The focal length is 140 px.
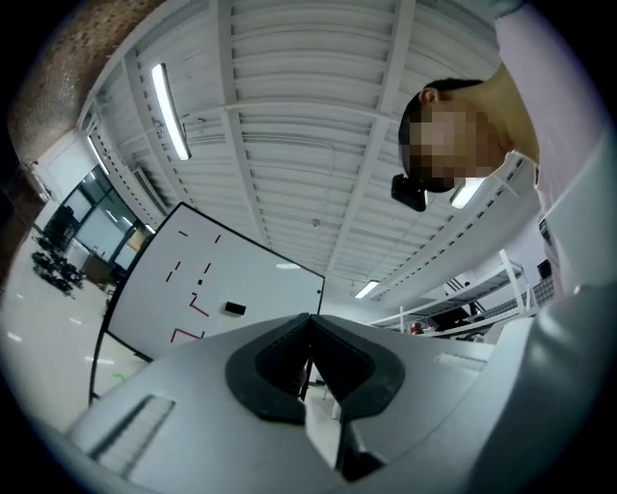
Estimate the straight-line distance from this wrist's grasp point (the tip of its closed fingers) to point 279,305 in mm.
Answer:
882

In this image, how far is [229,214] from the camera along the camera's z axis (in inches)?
112.90

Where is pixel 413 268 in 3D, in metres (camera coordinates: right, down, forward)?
(2.329, 0.515, 2.784)

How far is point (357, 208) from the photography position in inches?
73.67

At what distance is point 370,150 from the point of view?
1230 millimetres

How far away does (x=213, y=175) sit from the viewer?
2.078 meters

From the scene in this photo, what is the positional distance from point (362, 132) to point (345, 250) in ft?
7.168

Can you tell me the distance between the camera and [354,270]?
143.66 inches

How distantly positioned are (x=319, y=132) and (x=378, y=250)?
7.607 feet

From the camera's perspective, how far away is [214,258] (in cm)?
79.3

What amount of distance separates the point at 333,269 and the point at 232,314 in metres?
3.223

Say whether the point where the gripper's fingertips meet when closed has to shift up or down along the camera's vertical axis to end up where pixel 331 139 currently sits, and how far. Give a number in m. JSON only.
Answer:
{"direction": "up", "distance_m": 1.208}

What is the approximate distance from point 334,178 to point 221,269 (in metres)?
1.646

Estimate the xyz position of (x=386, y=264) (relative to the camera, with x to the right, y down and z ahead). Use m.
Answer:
(1.822, 0.452, 3.117)

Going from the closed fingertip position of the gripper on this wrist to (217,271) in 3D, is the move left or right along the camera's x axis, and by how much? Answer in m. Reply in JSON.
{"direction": "left", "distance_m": 0.536}

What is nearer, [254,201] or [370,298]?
[254,201]

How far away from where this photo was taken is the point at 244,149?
161.0 centimetres

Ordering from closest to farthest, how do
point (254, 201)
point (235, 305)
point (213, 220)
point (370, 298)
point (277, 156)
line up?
point (235, 305) → point (213, 220) → point (277, 156) → point (254, 201) → point (370, 298)

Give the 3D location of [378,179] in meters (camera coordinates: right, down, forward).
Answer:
(0.886, -0.815, 1.624)

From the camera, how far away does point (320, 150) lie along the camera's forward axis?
1.510 metres

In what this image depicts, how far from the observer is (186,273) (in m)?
0.671

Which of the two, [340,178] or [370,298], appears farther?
[370,298]

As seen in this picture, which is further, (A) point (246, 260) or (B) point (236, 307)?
(A) point (246, 260)

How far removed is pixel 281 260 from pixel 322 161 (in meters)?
1.311

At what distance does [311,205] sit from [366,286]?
7.150 feet

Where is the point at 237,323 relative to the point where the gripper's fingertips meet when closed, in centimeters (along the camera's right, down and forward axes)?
(-40.1, 39.1, 61.3)

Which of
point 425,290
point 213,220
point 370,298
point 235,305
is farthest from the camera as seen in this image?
point 370,298
